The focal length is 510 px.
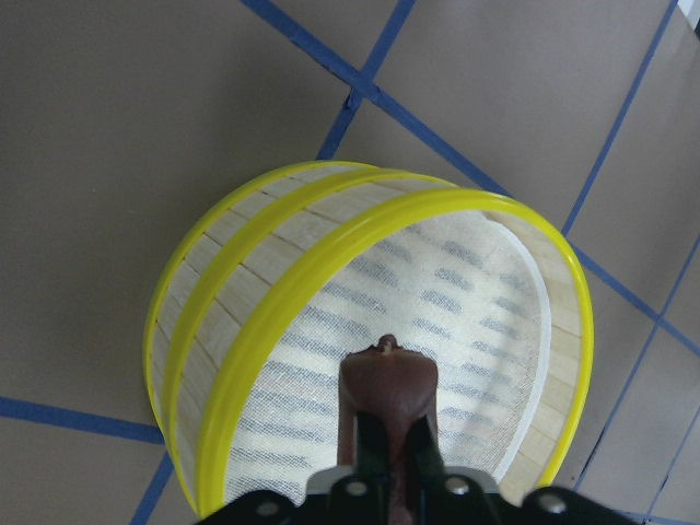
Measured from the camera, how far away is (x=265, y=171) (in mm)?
286

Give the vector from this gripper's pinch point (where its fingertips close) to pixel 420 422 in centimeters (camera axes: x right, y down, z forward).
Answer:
(0.8, -1.1, -1.0)

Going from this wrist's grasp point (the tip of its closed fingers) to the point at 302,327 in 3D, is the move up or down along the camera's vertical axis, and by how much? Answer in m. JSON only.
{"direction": "up", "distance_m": 0.030}

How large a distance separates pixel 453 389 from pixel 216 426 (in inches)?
5.93

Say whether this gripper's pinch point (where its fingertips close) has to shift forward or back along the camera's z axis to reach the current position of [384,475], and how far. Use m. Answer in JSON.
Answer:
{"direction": "back", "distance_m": 0.036}

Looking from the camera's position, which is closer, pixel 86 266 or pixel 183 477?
pixel 183 477

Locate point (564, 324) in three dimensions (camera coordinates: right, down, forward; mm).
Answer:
(120, 36, 290)

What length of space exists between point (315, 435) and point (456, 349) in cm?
9.1

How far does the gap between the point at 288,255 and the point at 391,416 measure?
0.073 metres

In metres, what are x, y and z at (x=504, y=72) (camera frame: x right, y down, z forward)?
(0.107, -0.135, 0.362)

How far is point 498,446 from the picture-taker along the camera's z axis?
314 mm

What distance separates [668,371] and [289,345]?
0.590 metres

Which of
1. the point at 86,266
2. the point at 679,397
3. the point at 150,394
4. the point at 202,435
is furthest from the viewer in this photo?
the point at 679,397

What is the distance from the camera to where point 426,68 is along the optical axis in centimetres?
32.6

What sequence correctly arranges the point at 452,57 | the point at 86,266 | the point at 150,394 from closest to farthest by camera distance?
the point at 86,266
the point at 150,394
the point at 452,57

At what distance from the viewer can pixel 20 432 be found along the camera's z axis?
254mm

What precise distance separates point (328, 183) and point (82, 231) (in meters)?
0.122

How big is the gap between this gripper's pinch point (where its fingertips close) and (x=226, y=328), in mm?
75

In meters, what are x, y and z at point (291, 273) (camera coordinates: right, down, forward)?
(-0.023, 0.004, 0.184)

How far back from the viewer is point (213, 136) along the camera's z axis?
0.266 m

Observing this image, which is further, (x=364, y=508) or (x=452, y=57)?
(x=452, y=57)

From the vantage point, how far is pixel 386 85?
31.4cm

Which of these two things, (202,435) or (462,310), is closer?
(202,435)

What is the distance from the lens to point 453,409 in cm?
29.1

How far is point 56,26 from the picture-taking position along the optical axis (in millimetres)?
219

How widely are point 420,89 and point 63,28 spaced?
0.201 metres

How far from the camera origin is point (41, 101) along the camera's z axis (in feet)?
0.733
